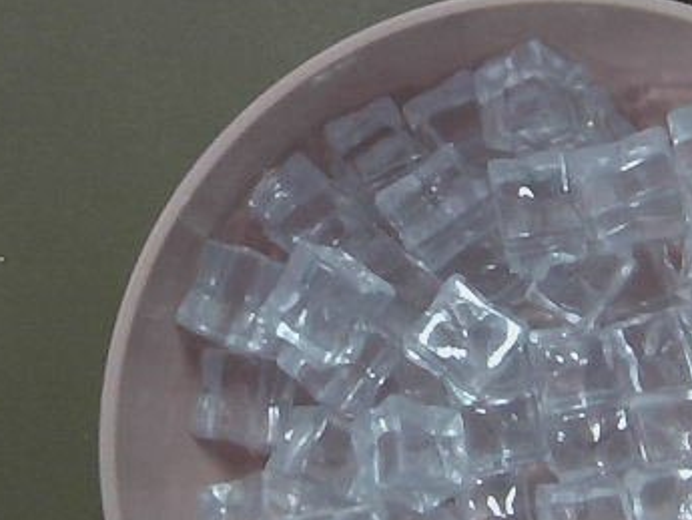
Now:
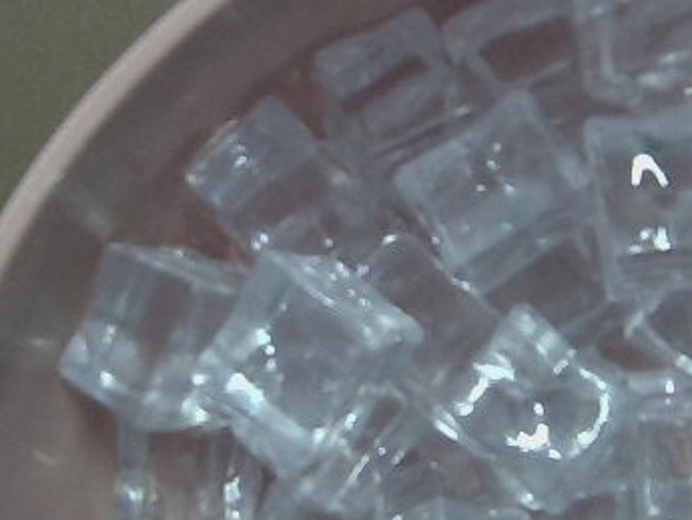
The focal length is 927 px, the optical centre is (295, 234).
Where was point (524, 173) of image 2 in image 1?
[453, 193]
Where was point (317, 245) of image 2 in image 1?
[329, 243]
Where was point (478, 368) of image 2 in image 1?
[429, 314]
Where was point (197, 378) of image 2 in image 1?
[259, 324]
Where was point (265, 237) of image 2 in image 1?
[297, 238]
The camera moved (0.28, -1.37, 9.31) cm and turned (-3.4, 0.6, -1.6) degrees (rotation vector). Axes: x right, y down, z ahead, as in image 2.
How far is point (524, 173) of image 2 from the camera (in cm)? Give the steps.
Same point in image 1: (453, 193)
Lens distortion: small
Without the rotation = (453, 193) rotated by (3.4, -0.6, 1.6) degrees = (446, 142)
Parallax in x = 446 - 524 = -78 px
Pixels from centre = 446 - 295 = 151 px
Depth = (focal length * move right - pixels from centre * move ahead) / parallax = (927 * 0.28 - 151 * 9.31) / (-78) = (259.56 - 1405.81) / (-78) = -1146.25 / (-78) = 14.7 cm
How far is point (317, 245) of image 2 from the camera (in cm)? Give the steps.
Same point in image 1: (329, 243)
Lens distortion: small
Without the rotation = (329, 243) rotated by (3.4, -0.6, 1.6) degrees = (320, 189)
Parallax in y = 189 - 245 = -56 px
Pixels from centre = 189 - 234 = -45 px
Depth = (focal length * move down - pixels from centre * move ahead) / parallax = (927 * (-1.37) - (-45) * 9.31) / (-56) = (-1269.99 - (-418.95)) / (-56) = -851.04 / (-56) = 15.2 cm
